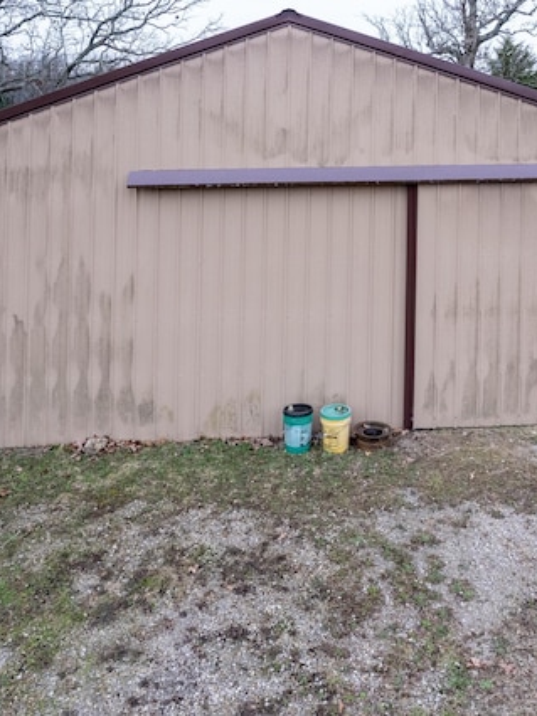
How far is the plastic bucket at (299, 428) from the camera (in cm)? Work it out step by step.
Edge pixels: (298, 403), (298, 454)
True size: about 37.7 cm
Apparent size = 454 - 403 = 51 px
Focal length: about 660 px
Depth = focal length * true size / apparent size = 660 * 37.7 / 51 = 487.9 cm
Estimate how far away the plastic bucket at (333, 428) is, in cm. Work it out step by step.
Edge pixels: (335, 403), (335, 454)
True size: about 37.8 cm
Apparent size = 454 - 403 = 51 px
Depth = focal length * true size / apparent size = 660 * 37.8 / 51 = 489.2 cm
